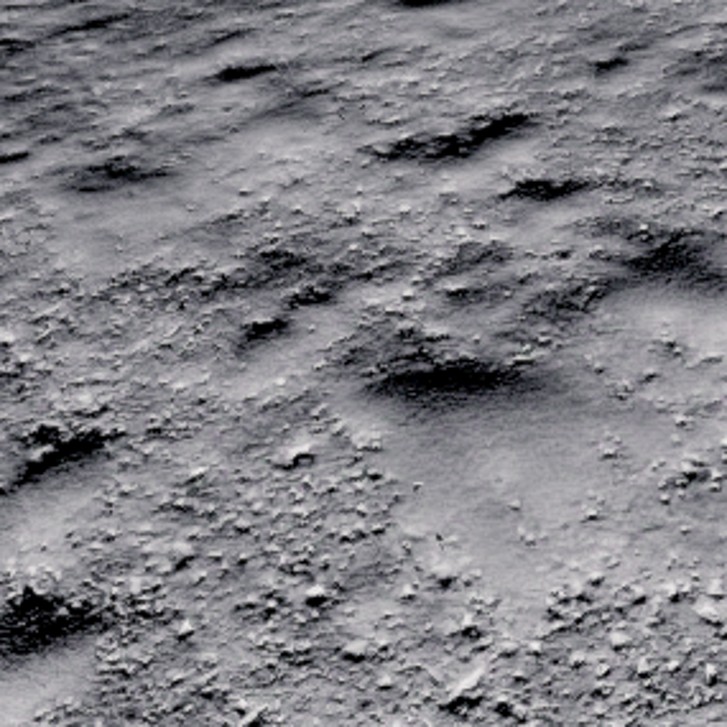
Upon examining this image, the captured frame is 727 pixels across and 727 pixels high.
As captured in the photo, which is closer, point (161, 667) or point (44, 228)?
point (161, 667)

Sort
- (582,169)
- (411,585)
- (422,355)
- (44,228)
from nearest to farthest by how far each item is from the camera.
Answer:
(411,585) < (422,355) < (582,169) < (44,228)

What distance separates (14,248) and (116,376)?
6.87 ft

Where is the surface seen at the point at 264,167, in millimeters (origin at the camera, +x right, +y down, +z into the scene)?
(-850, -1735, 7125)

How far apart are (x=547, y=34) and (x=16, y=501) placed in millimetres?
6081

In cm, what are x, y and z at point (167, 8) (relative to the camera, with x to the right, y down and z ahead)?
(-251, -454, 1020)

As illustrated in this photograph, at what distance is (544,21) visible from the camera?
7929mm

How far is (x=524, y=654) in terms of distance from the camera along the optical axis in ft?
12.7

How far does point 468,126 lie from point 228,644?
4.46 meters

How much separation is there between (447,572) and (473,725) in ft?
2.22

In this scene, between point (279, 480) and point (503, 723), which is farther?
point (279, 480)

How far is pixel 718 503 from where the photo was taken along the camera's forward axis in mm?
4048

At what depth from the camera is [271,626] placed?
4.29m

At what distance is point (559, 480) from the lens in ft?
14.3

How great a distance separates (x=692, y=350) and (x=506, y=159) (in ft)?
8.08

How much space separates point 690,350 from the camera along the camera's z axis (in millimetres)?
4695

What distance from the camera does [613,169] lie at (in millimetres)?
6007

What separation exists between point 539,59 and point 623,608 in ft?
17.6

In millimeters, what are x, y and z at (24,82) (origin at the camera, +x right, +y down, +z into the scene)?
(-3793, -3216, 9407)

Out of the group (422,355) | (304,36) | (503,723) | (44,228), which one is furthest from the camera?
(304,36)

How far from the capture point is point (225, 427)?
5.20 metres

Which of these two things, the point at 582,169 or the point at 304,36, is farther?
the point at 304,36

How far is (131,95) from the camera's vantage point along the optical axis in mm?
8689
